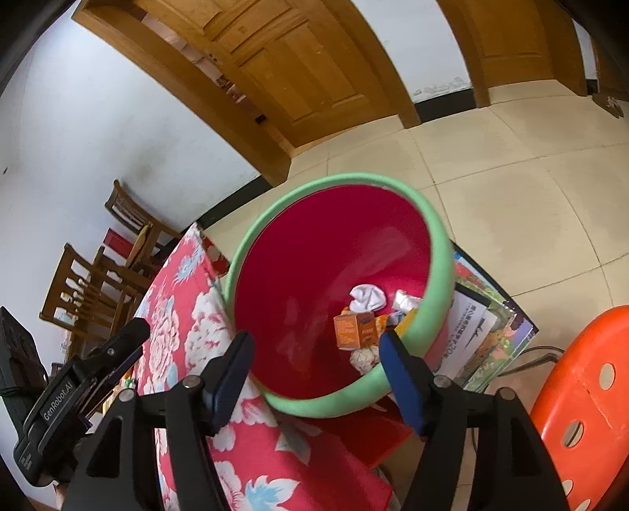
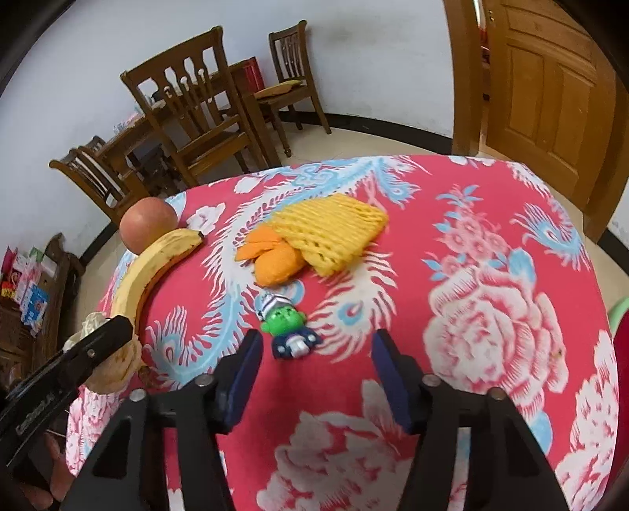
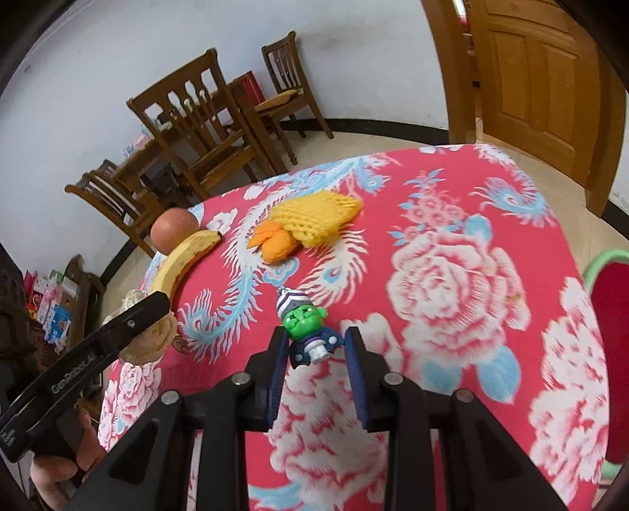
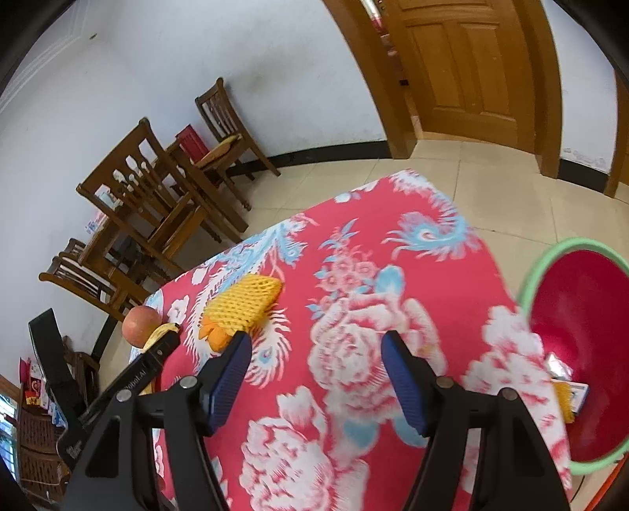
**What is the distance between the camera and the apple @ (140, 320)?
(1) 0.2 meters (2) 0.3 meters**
(2)

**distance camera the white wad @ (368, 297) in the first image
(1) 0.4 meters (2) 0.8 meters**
(1)

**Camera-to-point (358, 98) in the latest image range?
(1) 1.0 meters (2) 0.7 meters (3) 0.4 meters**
(1)

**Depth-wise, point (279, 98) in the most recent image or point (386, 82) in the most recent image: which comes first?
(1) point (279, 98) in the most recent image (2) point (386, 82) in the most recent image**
(2)

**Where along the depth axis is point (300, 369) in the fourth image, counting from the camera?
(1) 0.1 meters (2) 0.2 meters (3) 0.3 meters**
(2)

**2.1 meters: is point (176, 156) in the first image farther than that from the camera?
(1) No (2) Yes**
(1)

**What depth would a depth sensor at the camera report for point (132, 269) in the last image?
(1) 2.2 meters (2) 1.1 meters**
(2)

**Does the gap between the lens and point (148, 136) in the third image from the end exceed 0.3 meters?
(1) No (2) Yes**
(2)

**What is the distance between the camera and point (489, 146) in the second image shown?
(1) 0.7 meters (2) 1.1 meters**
(2)

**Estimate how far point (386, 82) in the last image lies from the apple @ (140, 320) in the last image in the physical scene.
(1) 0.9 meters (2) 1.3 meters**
(2)

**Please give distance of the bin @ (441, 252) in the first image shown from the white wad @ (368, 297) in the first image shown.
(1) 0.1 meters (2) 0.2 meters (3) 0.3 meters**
(3)

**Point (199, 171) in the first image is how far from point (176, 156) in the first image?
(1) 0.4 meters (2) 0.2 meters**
(2)

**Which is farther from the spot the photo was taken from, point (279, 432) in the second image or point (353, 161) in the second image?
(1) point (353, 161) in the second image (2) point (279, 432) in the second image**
(1)

